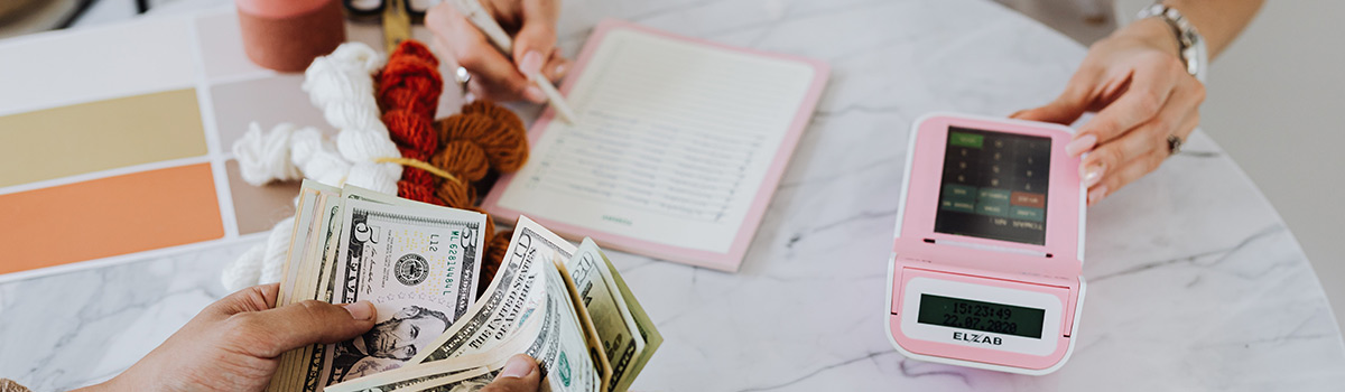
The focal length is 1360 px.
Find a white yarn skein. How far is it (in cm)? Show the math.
Location: (317, 154)
Edge pixels: (234, 288), (377, 54)
Size in pixels = √((377 − 234)² + (288 − 54)²) = 274 px
Real size ≈ 15.3 cm
Distance from the camera = focal length × real size / size in pixels = 1360 × 15.3 / 274 = 75.9 cm
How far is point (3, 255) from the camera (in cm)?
74.2
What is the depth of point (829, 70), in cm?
88.9
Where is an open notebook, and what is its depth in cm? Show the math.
Location: (666, 147)
Edge pixels: (485, 205), (825, 82)
Size in pixels = √((825 − 485)² + (205 − 82)²) = 362 px
Real size ≈ 22.0 cm
Distance from the camera = focal length × real size / size in pixels = 1360 × 22.0 / 362 = 82.7 cm
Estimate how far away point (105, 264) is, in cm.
74.4
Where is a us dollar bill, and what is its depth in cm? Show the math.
Location: (504, 295)
Edge pixels: (425, 362), (554, 234)
Size in pixels = √((554 − 425)² + (362 − 234)²) = 182 px
Real size ≈ 8.5 cm
Distance from the camera = focal length × real size / size in pixels = 1360 × 8.5 / 182 = 63.5 cm
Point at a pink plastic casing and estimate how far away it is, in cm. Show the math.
Location: (986, 250)
Edge pixels: (964, 115), (1010, 371)
Size in pixels = √((1010 − 964)² + (371 − 115)²) = 260 px
Real size ≈ 13.5 cm
Distance from the camera = focal length × real size / size in pixels = 1360 × 13.5 / 260 = 70.6 cm
